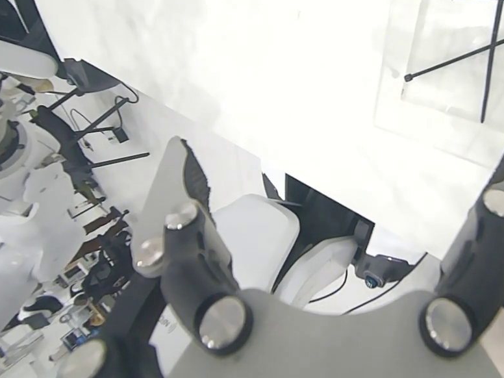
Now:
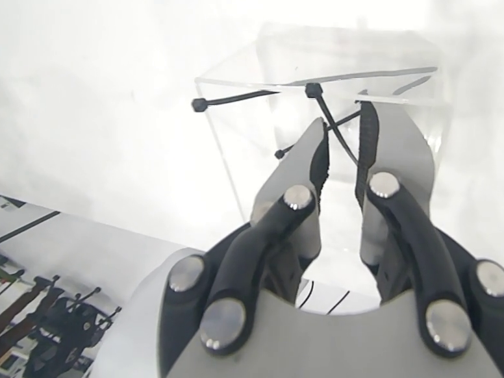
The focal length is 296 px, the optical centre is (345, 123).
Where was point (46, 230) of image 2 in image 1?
[132, 167]
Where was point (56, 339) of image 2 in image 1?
[112, 263]
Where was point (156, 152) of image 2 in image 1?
[295, 69]
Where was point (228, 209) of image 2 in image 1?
[335, 135]
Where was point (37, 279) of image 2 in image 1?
[112, 209]
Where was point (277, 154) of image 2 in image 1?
[406, 78]
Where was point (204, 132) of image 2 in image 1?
[346, 53]
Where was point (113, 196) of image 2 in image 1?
[239, 109]
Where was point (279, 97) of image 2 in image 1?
[430, 22]
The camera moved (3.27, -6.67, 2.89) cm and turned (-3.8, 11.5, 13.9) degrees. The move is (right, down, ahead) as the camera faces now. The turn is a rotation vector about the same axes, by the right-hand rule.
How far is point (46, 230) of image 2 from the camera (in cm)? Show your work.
Match in image 1: (132, 167)
Lens distortion: too large to triangulate
Depth ≈ 254.2 cm
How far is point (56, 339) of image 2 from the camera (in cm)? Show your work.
Match in image 1: (112, 263)
Lens distortion: too large to triangulate
Depth ≈ 302.8 cm
